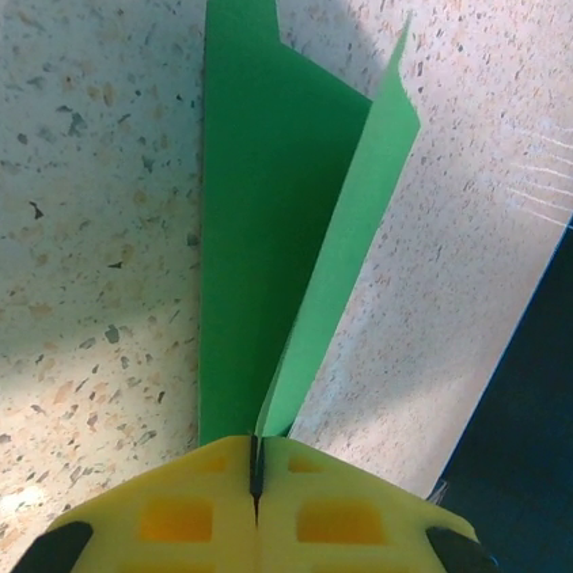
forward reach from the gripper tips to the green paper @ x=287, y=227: 5.5 cm.
